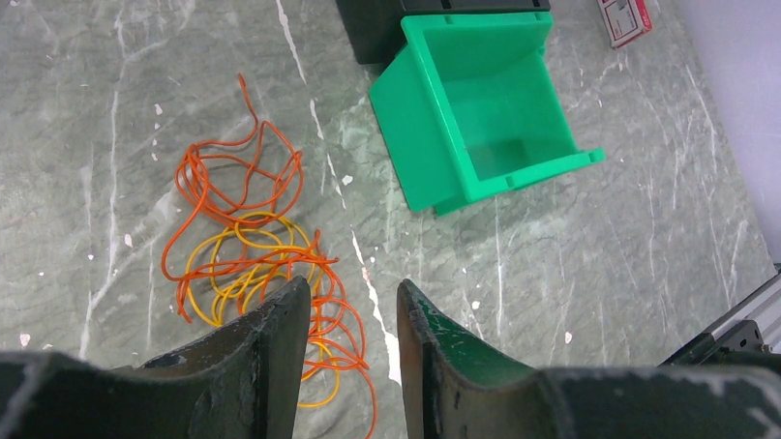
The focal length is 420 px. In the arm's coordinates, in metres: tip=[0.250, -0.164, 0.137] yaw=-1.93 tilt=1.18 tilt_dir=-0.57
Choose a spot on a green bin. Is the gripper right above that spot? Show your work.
Green bin: at (424, 145)
Where the gripper would land: (267, 305)
Offset right in the picture ≈ 0.085 m
Offset up in the picture ≈ 0.106 m
Picture right, in the arm's axes = (cos(yaw), sin(yaw)) = (cos(-1.93), sin(-1.93)) = (-0.352, -0.936)
Picture up, in the arm's axes = (-sin(yaw), cos(yaw)) = (0.936, -0.352)
Move = offset right * picture right + offset up * picture up = 0.085 * (-0.352, -0.936) + 0.106 * (0.936, -0.352) = (0.069, -0.117) m
Target = tip + move = (0.250, -0.164) + (0.069, -0.117) = (0.319, -0.281) m
Distance to move = sqrt(0.069^2 + (-0.117)^2) = 0.136 m
Lined up (within 0.02 m)? 0.136 >= 0.02, so no
